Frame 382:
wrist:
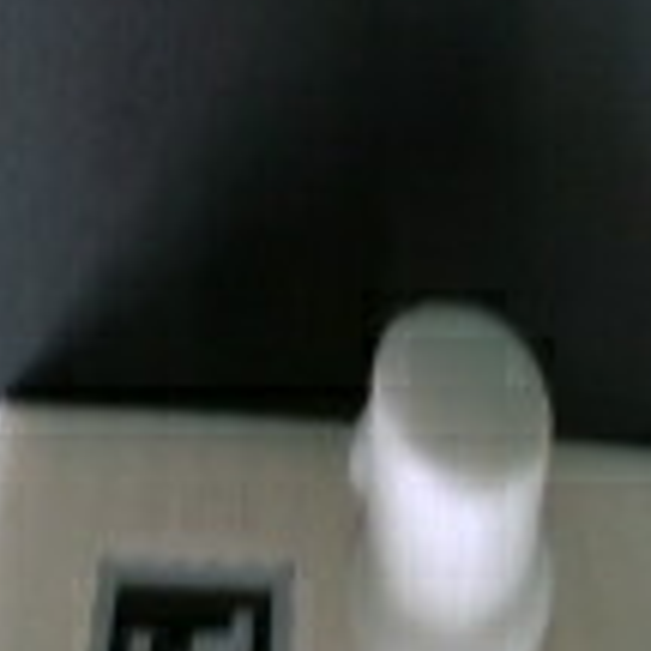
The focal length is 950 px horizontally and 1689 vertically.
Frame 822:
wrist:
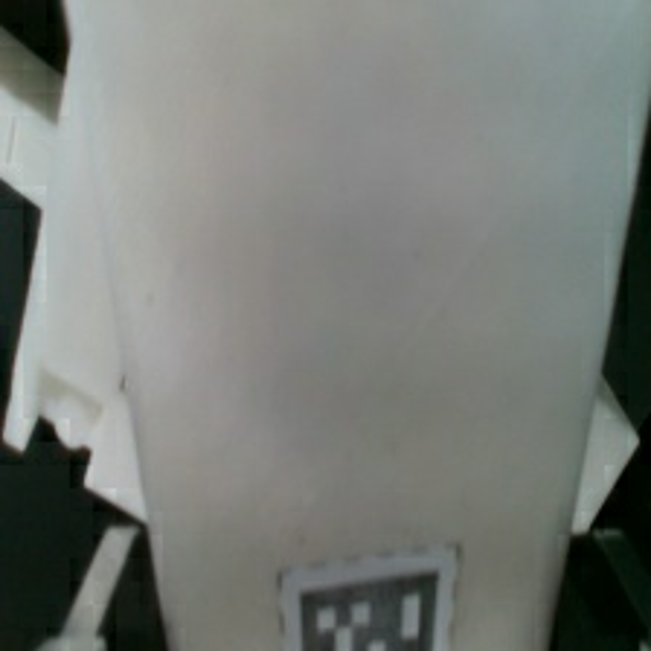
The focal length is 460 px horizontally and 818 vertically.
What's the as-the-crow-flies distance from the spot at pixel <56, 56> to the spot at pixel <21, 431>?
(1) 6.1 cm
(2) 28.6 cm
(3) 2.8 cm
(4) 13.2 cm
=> 4
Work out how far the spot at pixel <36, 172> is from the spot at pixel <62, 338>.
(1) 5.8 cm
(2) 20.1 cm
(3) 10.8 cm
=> 3
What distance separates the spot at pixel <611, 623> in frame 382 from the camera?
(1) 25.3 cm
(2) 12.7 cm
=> 2
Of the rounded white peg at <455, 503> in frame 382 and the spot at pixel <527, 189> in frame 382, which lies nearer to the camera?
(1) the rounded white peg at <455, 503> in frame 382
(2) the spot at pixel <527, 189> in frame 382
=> 1
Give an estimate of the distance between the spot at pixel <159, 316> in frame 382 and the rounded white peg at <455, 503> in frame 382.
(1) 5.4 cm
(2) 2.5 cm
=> 1
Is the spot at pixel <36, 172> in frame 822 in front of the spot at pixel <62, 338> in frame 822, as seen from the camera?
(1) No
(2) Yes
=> 1
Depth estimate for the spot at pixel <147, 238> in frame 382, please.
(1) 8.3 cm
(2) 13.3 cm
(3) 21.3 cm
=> 2
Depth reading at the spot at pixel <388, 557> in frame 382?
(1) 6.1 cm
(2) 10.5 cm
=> 2
